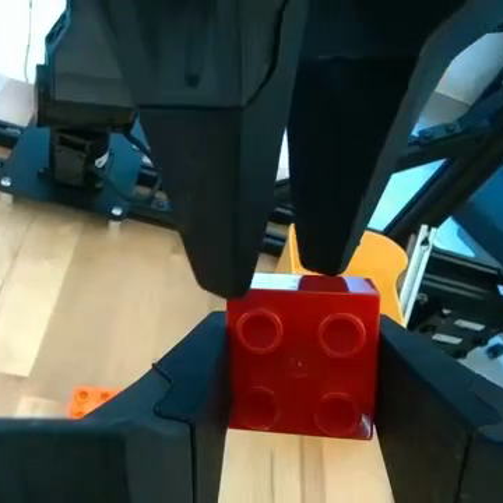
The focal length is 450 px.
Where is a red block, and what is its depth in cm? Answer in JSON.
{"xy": [302, 322], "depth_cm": 9.2}
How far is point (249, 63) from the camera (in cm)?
6.8
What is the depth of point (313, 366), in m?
0.093
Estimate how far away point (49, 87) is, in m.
0.359
